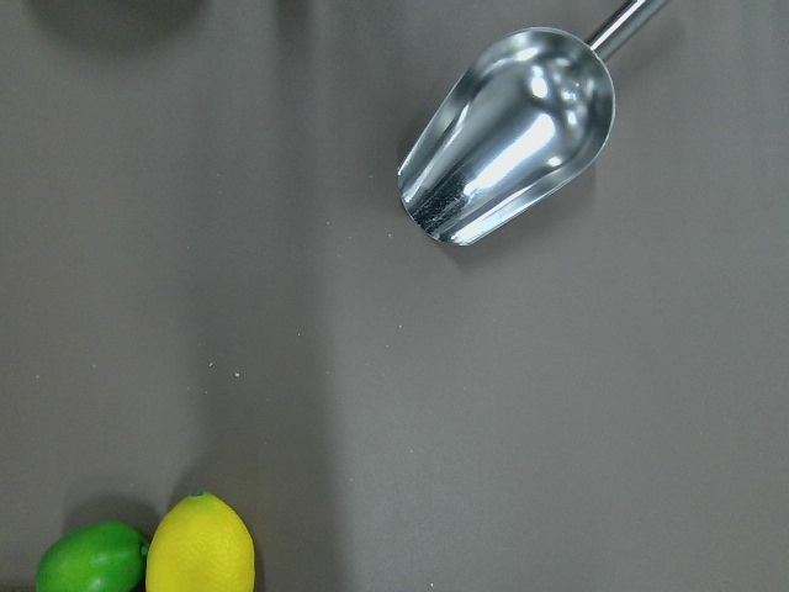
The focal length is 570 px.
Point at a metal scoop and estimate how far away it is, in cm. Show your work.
Position in the image: (522, 123)
Edge pixels: (479, 58), (594, 157)
Size in pixels = √((594 − 479)² + (157 − 58)²) = 152 px
Physical size ≈ 9.4 cm
Distance = focal length × physical size ÷ size in pixels = 570 × 9.4 ÷ 152 = 35.2 cm
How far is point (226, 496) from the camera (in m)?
0.396
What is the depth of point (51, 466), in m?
0.399
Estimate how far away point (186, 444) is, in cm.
39.6
